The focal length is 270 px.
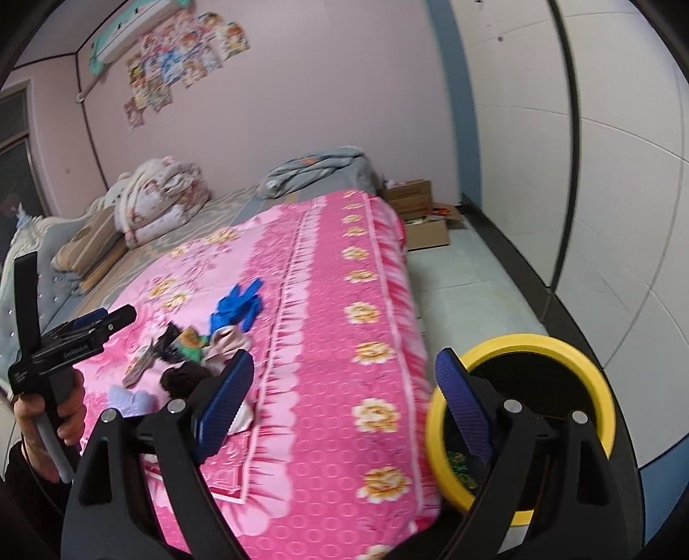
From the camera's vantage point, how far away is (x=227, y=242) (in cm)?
76.8

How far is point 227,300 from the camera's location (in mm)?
442

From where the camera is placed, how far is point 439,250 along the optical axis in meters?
1.50

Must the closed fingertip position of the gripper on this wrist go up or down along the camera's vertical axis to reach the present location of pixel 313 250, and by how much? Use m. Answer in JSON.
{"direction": "up", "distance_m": 0.103}

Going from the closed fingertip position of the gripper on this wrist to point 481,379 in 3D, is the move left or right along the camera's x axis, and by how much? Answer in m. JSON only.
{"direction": "right", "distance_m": 0.050}

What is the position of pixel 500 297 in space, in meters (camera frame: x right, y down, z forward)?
(0.728, 0.083, 1.097)

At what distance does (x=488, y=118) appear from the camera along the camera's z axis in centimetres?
94.7

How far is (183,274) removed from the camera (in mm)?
672

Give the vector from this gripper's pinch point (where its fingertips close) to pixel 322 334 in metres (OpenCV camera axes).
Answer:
(-0.035, 0.043, 0.247)

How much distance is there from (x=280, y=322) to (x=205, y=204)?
68.86 inches

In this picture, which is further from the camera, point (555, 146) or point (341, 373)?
point (555, 146)

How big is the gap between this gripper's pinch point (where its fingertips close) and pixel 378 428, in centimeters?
17.6

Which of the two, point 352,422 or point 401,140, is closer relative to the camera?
point 352,422

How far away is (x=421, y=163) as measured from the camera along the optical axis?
1.61 meters

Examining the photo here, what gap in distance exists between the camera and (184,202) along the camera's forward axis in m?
1.45

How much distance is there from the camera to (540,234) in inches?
31.82

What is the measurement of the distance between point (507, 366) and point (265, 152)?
1.82 m

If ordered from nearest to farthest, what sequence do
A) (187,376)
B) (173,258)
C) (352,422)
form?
(352,422)
(187,376)
(173,258)

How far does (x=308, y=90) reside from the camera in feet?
4.43

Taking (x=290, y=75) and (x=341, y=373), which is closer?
(x=341, y=373)

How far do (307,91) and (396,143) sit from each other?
67.8 cm

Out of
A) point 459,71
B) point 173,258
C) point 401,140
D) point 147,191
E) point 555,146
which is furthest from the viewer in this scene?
point 401,140

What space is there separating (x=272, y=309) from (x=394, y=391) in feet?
0.83

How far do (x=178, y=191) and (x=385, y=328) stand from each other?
64.12 inches

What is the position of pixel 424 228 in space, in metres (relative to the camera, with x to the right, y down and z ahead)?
(0.463, -0.304, 1.498)

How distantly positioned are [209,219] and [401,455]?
145.8 centimetres

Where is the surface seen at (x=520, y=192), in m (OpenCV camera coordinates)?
(0.731, -0.363, 0.887)
